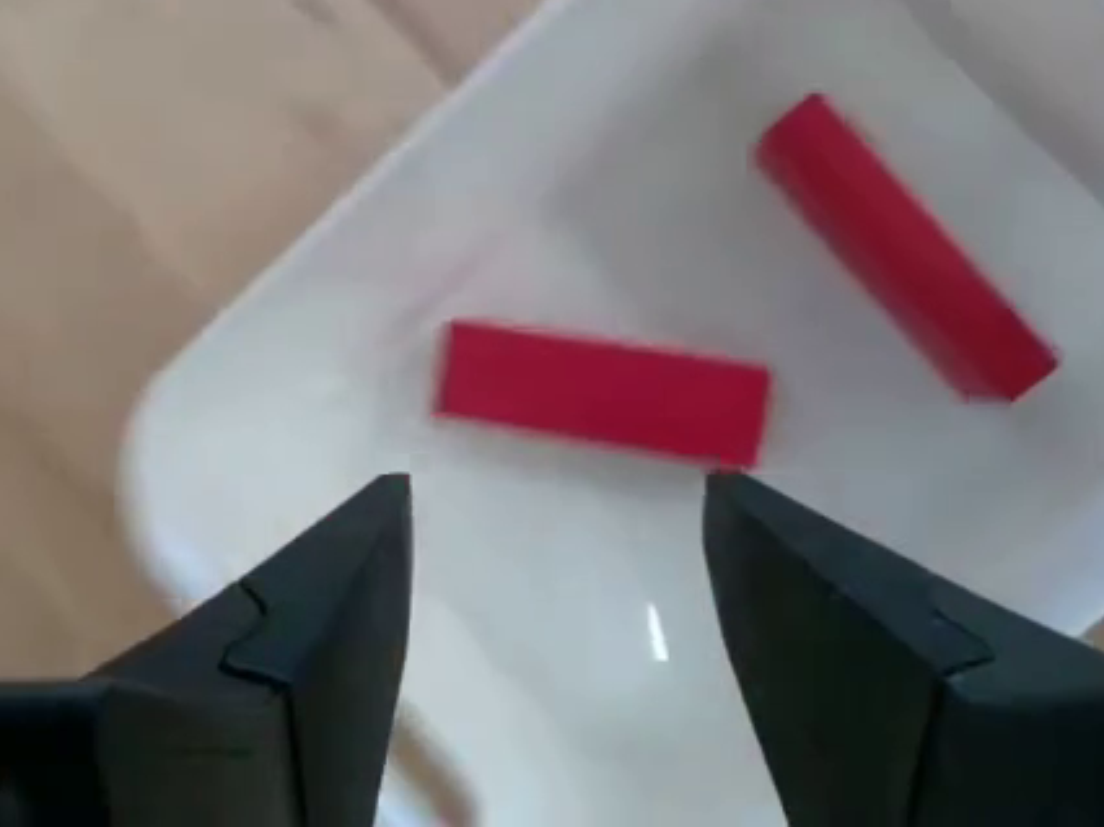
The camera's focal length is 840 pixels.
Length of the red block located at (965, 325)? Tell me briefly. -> 7.9 centimeters end to end.
